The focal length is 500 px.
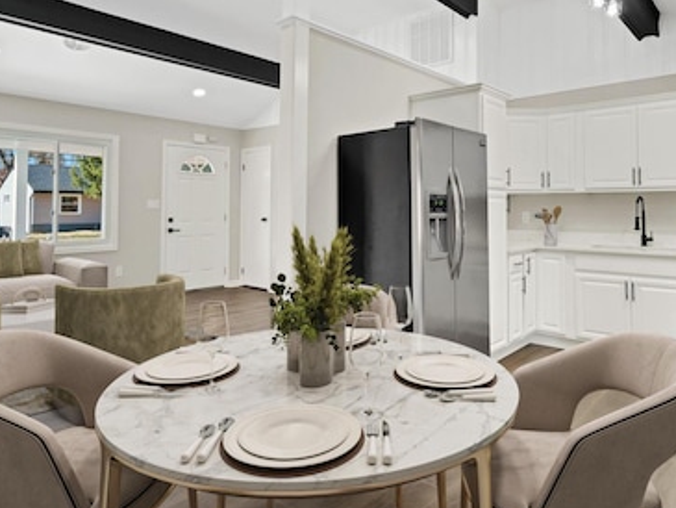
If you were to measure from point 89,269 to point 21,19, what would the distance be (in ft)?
7.95

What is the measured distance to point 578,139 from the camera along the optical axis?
433cm

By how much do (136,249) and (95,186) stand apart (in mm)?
981

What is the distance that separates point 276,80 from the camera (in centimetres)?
653

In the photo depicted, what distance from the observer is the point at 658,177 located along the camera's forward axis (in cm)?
394

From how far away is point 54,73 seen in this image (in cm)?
576

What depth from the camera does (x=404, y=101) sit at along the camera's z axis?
3869 mm

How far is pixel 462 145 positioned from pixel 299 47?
123 cm

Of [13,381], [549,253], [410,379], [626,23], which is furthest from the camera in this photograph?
[549,253]

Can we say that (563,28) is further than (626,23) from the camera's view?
Yes

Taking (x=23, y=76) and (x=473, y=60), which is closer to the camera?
(x=473, y=60)

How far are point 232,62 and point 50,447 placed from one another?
5.51m

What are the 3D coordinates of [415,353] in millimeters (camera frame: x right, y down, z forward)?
(273, 332, 1733)

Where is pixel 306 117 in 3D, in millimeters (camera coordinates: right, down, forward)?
(-178, -822, 2977)

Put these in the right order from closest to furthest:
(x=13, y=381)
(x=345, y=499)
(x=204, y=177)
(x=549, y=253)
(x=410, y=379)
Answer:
(x=410, y=379)
(x=13, y=381)
(x=345, y=499)
(x=549, y=253)
(x=204, y=177)

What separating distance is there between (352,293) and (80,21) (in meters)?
4.66

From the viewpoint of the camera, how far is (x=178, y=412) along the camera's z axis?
1.31m

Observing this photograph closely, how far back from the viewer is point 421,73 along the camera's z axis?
4.02 m

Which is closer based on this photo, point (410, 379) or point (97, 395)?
point (410, 379)

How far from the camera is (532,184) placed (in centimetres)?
460

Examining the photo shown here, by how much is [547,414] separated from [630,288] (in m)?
2.67

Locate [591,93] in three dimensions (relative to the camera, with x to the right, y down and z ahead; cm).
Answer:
(232, -146, 433)

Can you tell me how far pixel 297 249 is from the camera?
4.57 ft
